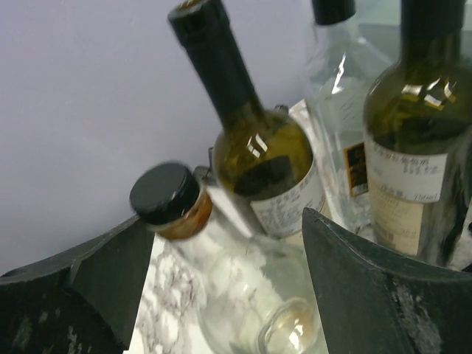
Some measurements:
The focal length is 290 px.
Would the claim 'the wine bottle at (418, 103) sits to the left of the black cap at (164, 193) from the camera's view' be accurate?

no

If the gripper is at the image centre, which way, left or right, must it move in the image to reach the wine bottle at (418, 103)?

right

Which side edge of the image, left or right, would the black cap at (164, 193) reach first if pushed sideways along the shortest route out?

left

